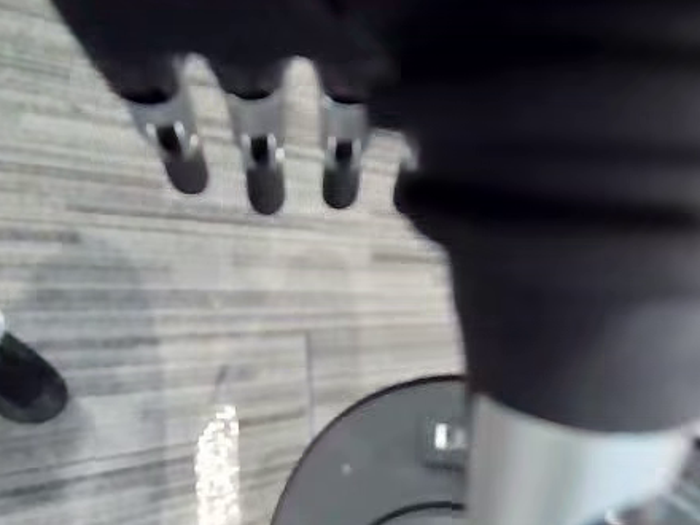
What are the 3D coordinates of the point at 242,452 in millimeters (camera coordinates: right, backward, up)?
(-140, -602, -247)

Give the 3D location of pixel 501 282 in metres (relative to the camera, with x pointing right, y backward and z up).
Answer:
(0.018, -0.058, -0.002)

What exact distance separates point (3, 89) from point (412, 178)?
0.592 metres

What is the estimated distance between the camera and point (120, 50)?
0.300 ft

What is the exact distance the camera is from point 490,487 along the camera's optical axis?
71 mm

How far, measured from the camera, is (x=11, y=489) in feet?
1.477

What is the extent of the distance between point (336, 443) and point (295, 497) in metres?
0.057

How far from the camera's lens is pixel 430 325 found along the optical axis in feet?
2.743

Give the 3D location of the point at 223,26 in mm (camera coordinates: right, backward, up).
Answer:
(-20, -78, 37)

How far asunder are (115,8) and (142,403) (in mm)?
542

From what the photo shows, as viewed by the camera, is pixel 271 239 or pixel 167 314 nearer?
pixel 167 314

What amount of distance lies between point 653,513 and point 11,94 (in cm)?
62.3

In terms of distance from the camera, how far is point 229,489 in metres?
0.586

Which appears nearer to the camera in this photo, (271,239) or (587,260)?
(587,260)

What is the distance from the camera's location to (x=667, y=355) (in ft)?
0.179

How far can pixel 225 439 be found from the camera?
59.1cm

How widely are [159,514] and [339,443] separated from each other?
1.105 ft

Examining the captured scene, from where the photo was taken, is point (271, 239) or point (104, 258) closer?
point (104, 258)

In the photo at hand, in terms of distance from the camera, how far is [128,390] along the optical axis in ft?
1.733

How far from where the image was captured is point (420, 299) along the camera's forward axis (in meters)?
0.826

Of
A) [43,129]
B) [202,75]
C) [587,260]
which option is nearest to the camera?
[587,260]

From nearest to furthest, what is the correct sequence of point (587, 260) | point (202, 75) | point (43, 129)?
point (587, 260)
point (43, 129)
point (202, 75)

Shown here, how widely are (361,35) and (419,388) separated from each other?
0.260 meters
